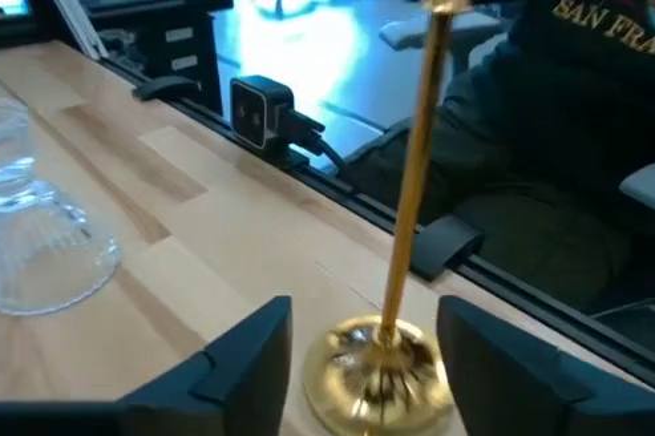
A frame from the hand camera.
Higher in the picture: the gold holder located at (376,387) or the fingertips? The fingertips.
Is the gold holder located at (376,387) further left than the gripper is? No.
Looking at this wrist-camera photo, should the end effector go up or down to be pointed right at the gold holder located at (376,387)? Down.
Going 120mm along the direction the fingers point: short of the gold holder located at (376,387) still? No.
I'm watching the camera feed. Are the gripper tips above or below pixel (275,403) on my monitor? Above.
